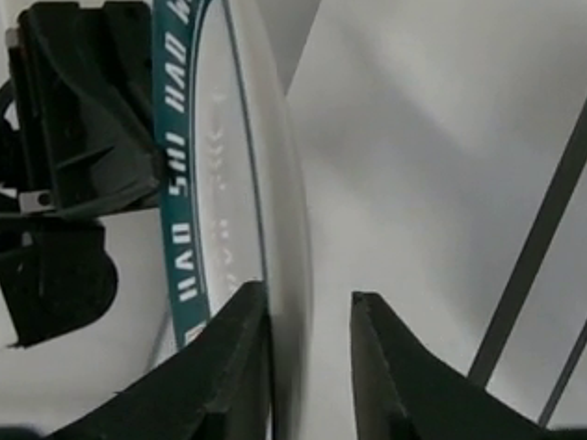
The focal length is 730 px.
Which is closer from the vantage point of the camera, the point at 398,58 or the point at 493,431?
the point at 493,431

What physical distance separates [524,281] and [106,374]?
0.771 meters

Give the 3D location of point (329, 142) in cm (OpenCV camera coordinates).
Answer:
(2.9, -6.2, 57.8)

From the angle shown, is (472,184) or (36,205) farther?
(472,184)

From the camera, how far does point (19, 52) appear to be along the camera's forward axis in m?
0.348

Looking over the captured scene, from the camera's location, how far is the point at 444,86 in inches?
17.98

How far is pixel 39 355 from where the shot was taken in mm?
879

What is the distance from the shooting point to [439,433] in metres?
0.077

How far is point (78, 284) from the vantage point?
17.03 inches

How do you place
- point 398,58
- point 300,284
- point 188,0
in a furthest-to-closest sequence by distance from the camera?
point 398,58
point 188,0
point 300,284

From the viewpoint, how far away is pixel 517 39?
40.1 centimetres

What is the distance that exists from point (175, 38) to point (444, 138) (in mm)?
241

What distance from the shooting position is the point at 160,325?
2.982ft

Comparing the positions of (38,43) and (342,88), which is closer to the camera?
(38,43)

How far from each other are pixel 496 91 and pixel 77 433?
375 millimetres

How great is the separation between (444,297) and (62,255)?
224 millimetres

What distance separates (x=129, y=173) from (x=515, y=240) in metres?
0.206

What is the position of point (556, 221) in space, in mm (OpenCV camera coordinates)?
(84, 1, 231)

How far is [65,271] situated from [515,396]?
0.259 metres

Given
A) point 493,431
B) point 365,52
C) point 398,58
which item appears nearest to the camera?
point 493,431

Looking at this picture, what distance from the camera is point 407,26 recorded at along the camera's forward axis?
0.501 metres

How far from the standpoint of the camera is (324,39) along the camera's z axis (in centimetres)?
60.8

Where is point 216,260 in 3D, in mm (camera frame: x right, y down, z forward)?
(-27, 14, 262)
